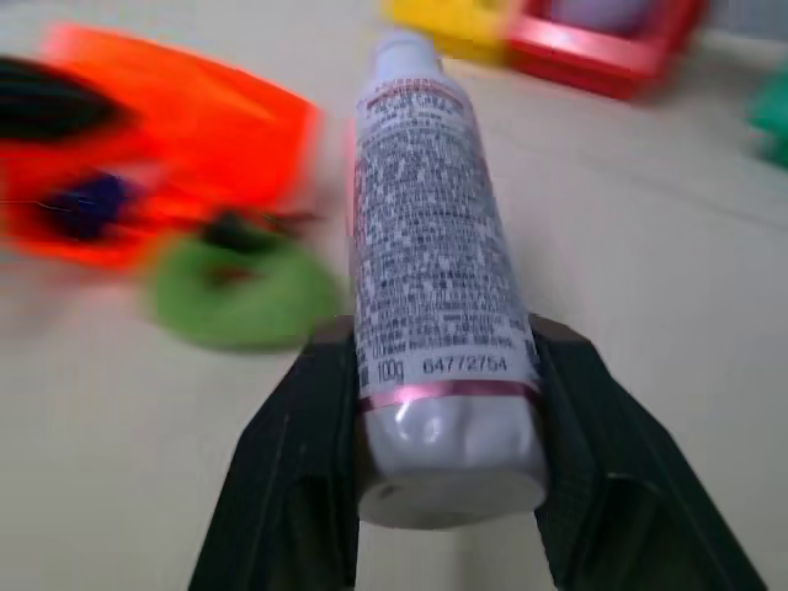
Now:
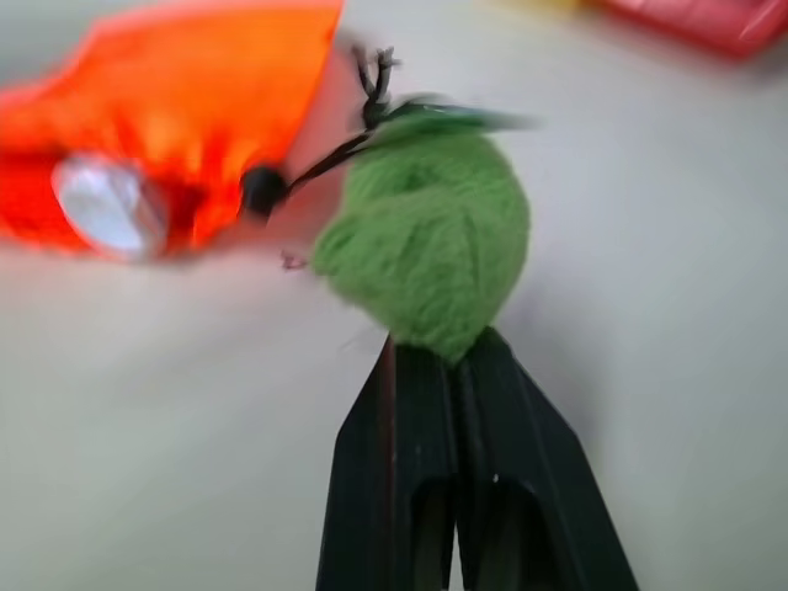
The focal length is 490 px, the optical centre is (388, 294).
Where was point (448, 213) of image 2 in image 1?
moved
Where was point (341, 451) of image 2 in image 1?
on the gripper
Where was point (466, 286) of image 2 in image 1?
moved
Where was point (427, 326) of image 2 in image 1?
moved
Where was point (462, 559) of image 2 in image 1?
on the gripper
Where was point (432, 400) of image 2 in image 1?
on the gripper
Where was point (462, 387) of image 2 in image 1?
on the gripper
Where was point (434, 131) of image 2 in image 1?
moved
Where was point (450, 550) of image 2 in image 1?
on the gripper
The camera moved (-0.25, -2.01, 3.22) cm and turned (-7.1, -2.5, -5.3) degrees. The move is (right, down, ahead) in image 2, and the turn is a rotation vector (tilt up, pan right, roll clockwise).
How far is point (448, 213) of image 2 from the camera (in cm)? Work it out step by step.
Same point in image 1: it moved, so can't triangulate
Depth by eye ≈ 7.4 cm
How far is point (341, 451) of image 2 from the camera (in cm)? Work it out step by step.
Same point in image 1: it moves with the camera, so can't triangulate
Depth by eye ≈ 6.3 cm
